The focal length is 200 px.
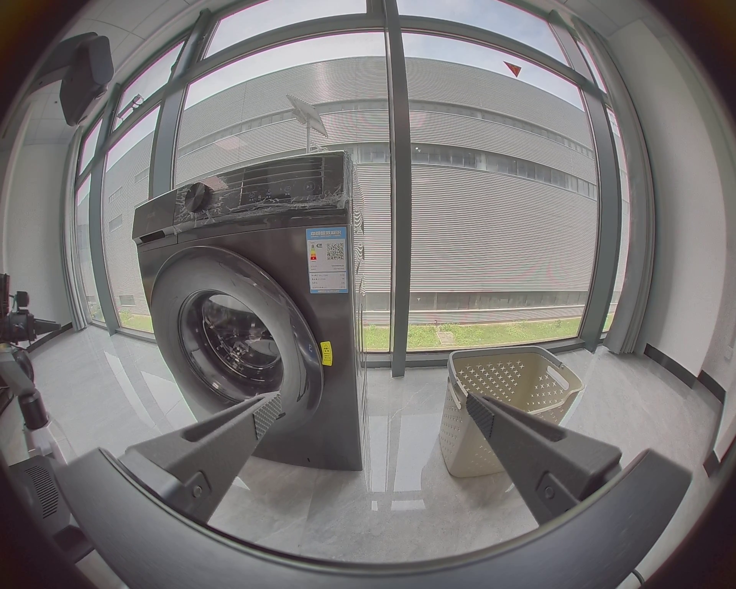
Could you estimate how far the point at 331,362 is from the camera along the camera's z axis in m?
0.374

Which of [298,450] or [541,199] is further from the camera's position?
[541,199]

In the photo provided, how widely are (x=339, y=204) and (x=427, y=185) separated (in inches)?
28.61

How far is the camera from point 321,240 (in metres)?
0.309

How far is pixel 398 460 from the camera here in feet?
1.769

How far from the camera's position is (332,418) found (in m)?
0.420

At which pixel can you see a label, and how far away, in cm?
[326,259], 31.8 cm

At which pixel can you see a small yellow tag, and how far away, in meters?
(326,353), 0.367 meters

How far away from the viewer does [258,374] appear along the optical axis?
0.451 metres

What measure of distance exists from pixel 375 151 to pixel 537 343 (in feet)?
4.933

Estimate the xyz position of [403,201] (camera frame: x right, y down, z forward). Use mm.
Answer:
(143, -377, 756)

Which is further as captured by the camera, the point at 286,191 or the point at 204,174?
the point at 204,174

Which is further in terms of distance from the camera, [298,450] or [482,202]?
[482,202]

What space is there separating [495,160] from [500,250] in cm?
46.5

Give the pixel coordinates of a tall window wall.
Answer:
(498, 192)

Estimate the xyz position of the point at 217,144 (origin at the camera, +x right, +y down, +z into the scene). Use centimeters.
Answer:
(-88.6, -87.6, 81.3)

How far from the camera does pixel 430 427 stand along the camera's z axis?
664mm

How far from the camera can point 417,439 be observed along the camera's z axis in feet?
2.020

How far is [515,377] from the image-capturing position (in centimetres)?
58.3

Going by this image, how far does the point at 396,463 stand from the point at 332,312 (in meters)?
0.577
